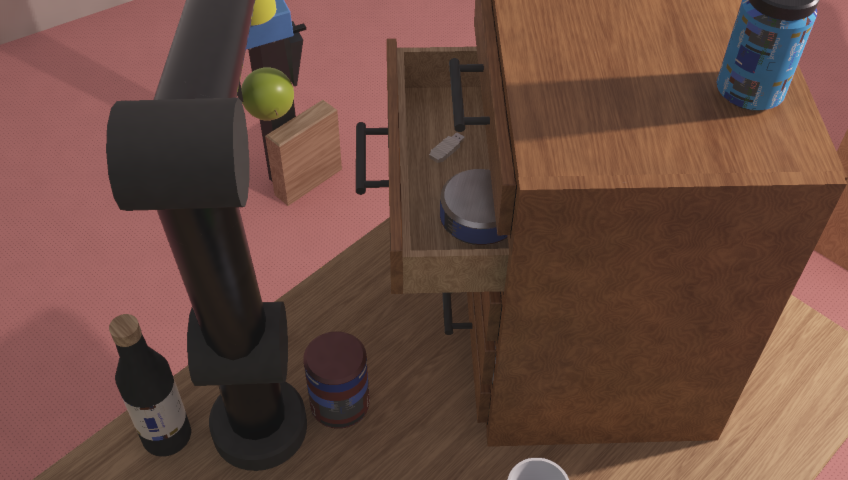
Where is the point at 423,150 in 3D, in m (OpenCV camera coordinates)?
(-0.001, -0.102, 1.103)

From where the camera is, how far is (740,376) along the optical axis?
1.073 m

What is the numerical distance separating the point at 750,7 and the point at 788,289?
287 mm

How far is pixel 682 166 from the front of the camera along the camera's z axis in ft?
2.780

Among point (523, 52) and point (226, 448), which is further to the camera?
point (226, 448)

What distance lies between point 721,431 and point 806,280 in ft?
5.029

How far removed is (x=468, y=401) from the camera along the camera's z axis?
1.217 metres

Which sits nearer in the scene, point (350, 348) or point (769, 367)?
point (350, 348)

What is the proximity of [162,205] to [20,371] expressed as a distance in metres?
1.799

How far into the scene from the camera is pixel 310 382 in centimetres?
112.9

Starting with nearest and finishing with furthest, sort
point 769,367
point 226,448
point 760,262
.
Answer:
point 760,262 < point 226,448 < point 769,367

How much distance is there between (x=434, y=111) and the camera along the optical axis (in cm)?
114.5

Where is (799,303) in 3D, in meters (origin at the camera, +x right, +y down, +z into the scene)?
(0.513, 0.087, 1.321)

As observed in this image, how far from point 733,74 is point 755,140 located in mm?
63

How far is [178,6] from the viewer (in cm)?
328.1

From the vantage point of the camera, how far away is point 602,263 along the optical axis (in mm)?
908

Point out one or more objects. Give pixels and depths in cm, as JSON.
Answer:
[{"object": "USB stick", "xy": [446, 148], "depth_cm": 109.4}, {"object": "bottle", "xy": [148, 390], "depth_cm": 105.7}]

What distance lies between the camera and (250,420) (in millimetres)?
1104
